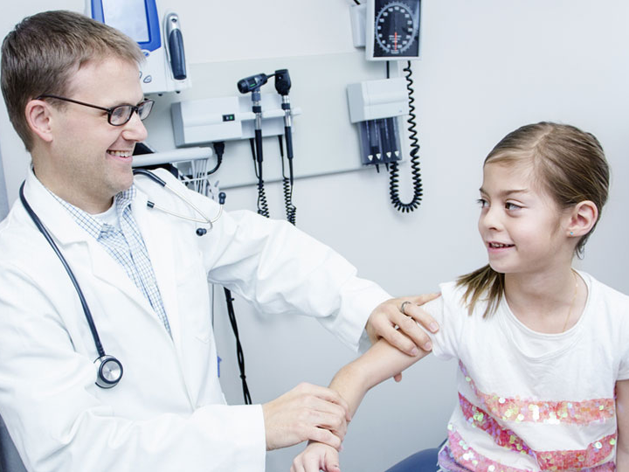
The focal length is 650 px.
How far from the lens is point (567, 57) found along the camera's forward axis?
2272mm

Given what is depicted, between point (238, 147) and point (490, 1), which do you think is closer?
point (238, 147)

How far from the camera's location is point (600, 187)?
44.7 inches

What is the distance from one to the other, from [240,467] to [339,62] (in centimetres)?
123

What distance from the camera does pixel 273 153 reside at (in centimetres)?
182

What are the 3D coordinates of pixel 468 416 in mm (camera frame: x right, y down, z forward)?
(289, 339, 1213)

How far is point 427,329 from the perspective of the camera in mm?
1250

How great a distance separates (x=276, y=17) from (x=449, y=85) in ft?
2.05

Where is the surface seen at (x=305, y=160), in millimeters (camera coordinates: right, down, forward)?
(-27, -219, 1872)

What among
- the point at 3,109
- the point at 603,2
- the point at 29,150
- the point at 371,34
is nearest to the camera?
the point at 29,150

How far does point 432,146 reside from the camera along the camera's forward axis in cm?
210

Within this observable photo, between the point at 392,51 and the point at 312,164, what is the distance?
0.41m

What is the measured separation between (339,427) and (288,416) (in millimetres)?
95

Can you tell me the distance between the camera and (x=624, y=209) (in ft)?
8.21

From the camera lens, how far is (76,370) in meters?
1.04

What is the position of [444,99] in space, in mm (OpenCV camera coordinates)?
(419, -442, 2086)

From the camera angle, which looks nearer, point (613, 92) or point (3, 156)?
point (3, 156)

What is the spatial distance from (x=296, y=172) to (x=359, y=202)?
0.81 feet

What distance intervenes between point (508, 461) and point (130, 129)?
91 centimetres

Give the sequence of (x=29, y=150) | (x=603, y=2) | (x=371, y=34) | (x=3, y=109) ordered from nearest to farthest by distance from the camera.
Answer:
1. (x=29, y=150)
2. (x=3, y=109)
3. (x=371, y=34)
4. (x=603, y=2)

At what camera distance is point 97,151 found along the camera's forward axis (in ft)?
3.78

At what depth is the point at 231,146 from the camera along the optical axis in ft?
5.80

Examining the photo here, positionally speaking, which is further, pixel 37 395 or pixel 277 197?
pixel 277 197
